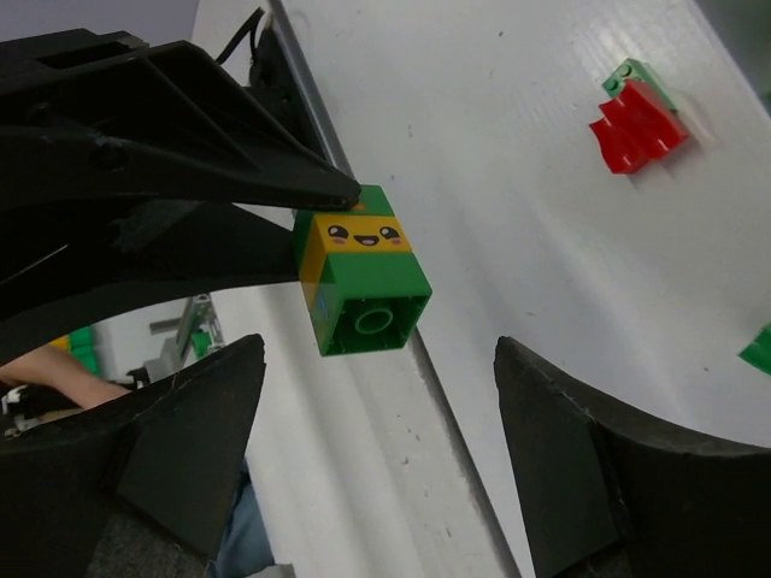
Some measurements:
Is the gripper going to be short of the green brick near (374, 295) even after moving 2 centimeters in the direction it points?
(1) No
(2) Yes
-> (1)
